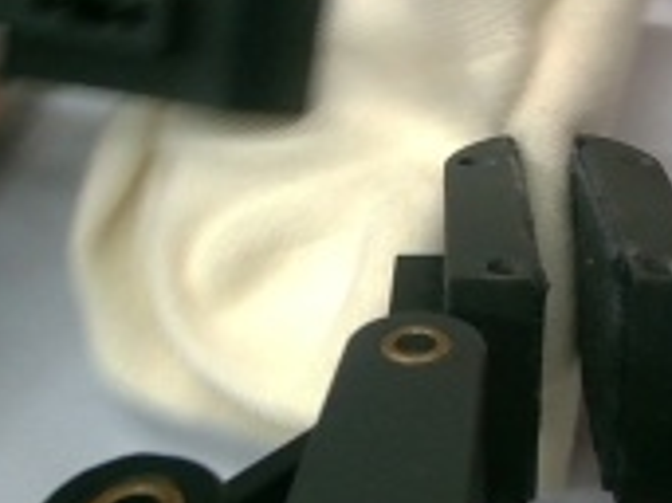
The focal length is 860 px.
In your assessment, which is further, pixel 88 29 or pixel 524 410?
pixel 88 29

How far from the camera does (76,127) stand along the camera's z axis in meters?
0.189

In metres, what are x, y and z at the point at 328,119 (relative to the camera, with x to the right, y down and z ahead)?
(-0.001, -0.016, 0.106)

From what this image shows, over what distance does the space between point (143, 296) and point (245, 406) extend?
0.078ft

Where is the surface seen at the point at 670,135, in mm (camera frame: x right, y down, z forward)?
(48, -17, 118)

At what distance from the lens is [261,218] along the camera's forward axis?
0.109 m

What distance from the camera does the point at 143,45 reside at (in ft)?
0.354

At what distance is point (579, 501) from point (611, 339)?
0.034 meters

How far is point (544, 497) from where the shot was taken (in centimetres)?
9.9

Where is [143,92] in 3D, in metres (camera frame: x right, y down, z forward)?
(-0.024, -0.021, 0.114)

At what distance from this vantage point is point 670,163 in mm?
116

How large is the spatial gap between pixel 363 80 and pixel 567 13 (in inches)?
1.01

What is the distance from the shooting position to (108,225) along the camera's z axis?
5.02 inches

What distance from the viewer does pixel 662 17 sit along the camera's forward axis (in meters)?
0.128

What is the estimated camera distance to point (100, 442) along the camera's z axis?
13.9 centimetres

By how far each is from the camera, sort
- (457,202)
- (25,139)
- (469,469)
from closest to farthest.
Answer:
(469,469) < (457,202) < (25,139)

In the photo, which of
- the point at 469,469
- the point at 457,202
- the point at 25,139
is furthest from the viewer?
the point at 25,139

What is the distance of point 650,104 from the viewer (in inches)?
4.80

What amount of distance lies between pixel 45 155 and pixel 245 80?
10.2 centimetres

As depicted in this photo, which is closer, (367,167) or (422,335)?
(422,335)

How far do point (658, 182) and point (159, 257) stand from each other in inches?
2.47

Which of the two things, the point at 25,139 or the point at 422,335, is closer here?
the point at 422,335
